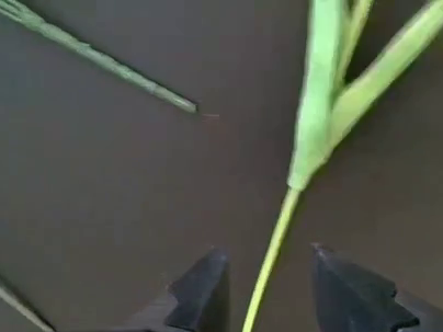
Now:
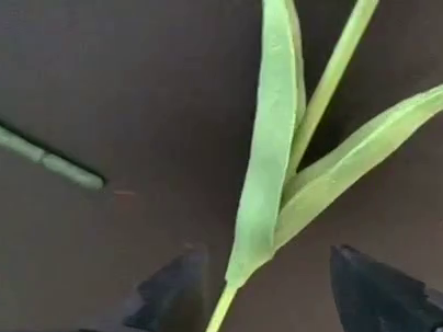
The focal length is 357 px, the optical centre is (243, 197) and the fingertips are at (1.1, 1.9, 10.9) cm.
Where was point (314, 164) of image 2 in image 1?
[353, 80]
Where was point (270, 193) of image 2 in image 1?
[321, 98]
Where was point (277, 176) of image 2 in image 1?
[326, 80]
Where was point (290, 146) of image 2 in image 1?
[335, 52]
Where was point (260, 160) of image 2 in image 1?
[313, 66]
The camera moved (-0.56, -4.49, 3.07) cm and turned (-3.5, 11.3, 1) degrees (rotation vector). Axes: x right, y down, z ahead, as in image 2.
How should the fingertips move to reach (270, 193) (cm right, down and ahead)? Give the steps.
In image 1: (321, 98)
Lens distortion: small
Corrected for the turn = (321, 98) rotated by (3.5, -11.3, -1) degrees = (248, 76)
Shift in y = 76 − 193 = -117 px
Pixels from centre = 76 − 197 = -121 px
Depth = (focal length × move down − pixels from centre × move ahead) ÷ shift = (357 × (-4.49) − (-121) × 3.07) ÷ (-117) = (-1602.93 − (-371.47)) ÷ (-117) = -1231.46 ÷ (-117) = 10.5 cm
Right of the camera = (x − centre x) × depth ÷ focal length = (270 − 243) × 10.5 ÷ 357 = 0.8 cm
Down from the camera = (y − centre y) × depth ÷ focal length = (193 − 197) × 10.5 ÷ 357 = -0.1 cm
From the fingertips = (right, down, depth) − fingertips = (0.8, -0.1, 10.5) − (1.1, 1.9, 10.9) = (-0.3, -2.0, -0.4) cm
Between the fingers? no
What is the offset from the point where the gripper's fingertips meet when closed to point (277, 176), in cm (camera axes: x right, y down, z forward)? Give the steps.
In image 1: (326, 80)
Lens distortion: small
Corrected for the turn = (326, 80) rotated by (3.5, -11.3, -1) degrees = (253, 58)
Shift in y = 58 − 176 = -118 px
Pixels from centre = 58 − 197 = -139 px
Depth = (focal length × move down − pixels from centre × move ahead) ÷ shift = (357 × (-4.49) − (-139) × 3.07) ÷ (-118) = (-1602.93 − (-426.73)) ÷ (-118) = -1176.2 ÷ (-118) = 10.0 cm
Right of the camera = (x − centre x) × depth ÷ focal length = (277 − 243) × 10.0 ÷ 357 = 1.0 cm
Down from the camera = (y − centre y) × depth ÷ focal length = (176 − 197) × 10.0 ÷ 357 = -0.6 cm
From the fingertips = (right, down, depth) − fingertips = (1.0, -0.6, 10.0) − (1.1, 1.9, 10.9) = (-0.1, -2.5, -0.9) cm
Between the fingers? no
